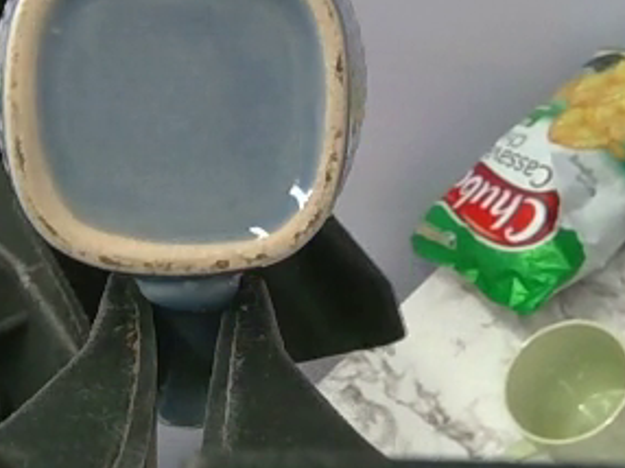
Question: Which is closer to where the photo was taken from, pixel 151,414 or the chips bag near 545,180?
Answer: The nearer one is pixel 151,414.

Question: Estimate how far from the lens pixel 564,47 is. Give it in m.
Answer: The camera is 0.817 meters from pixel 564,47.

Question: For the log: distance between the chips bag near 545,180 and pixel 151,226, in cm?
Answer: Looks like 60.2 centimeters.

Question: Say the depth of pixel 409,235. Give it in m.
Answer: It's 0.838 meters away.

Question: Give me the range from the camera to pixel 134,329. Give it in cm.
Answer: Maybe 11.3 centimeters.

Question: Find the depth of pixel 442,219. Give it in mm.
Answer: Around 747 millimeters.

